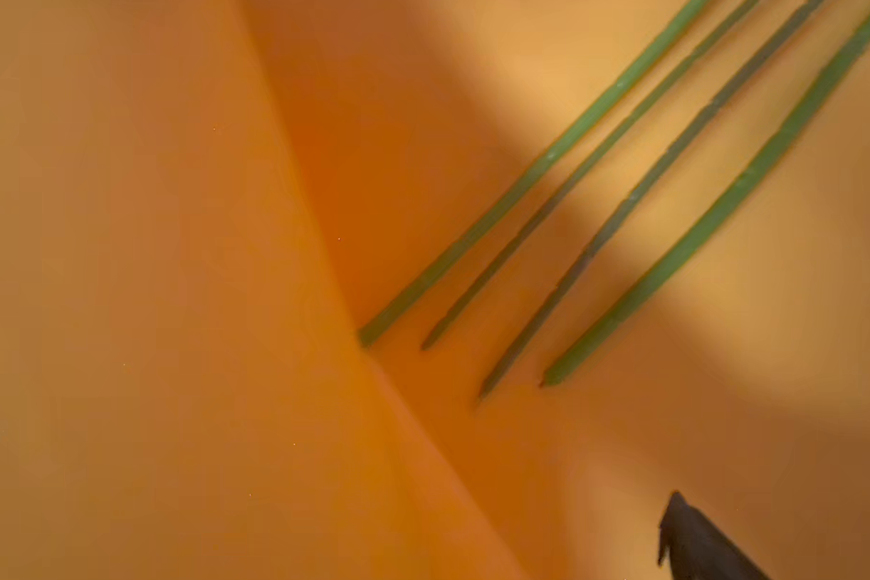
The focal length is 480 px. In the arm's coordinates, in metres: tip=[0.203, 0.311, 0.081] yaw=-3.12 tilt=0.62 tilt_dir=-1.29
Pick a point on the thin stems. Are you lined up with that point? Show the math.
Thin stems: at (715, 108)
Going straight down, the gripper lands at: (493, 453)
Offset right in the picture ≈ 0.074 m
Offset up in the picture ≈ 0.105 m
Picture right, in the arm's axes = (cos(yaw), sin(yaw)) = (cos(-3.12), sin(-3.12)) = (-1.000, -0.022)
Picture up, in the arm's axes = (-sin(yaw), cos(yaw)) = (0.022, -1.000)
Move = offset right × picture right + offset up × picture up = 0.074 × (-1.000, -0.022) + 0.105 × (0.022, -1.000) = (-0.072, -0.107) m
New position = tip + move = (0.203, 0.311) + (-0.072, -0.107) = (0.131, 0.204) m
Length of the move = √((-0.072)² + (-0.107)²) = 0.129 m
Lined up (within 0.02 m)? 0.129 ≥ 0.02, so no
